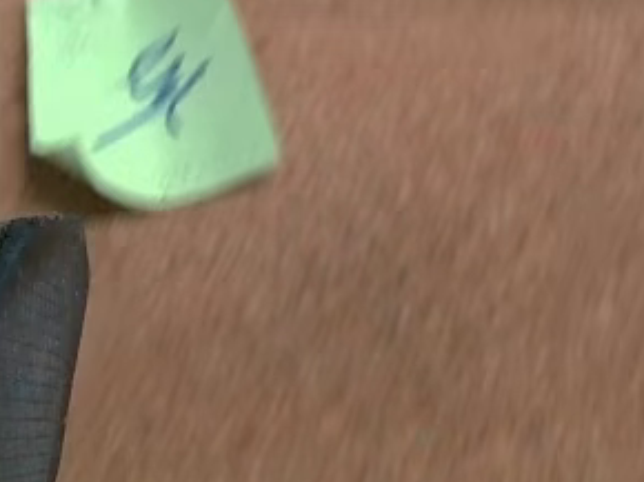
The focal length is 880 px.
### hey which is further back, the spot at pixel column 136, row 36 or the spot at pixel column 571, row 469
The spot at pixel column 136, row 36.

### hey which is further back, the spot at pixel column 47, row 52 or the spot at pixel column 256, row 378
The spot at pixel column 47, row 52.

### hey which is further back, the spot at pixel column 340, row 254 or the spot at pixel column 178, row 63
The spot at pixel column 178, row 63.

